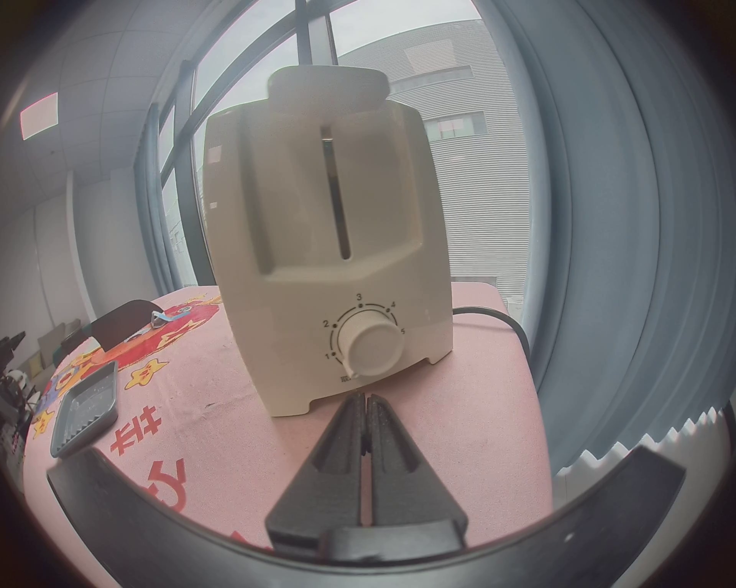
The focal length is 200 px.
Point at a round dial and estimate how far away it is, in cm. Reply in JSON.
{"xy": [368, 345], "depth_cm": 8.5}
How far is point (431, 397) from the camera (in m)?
0.10
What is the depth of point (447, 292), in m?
0.12
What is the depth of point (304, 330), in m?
0.08
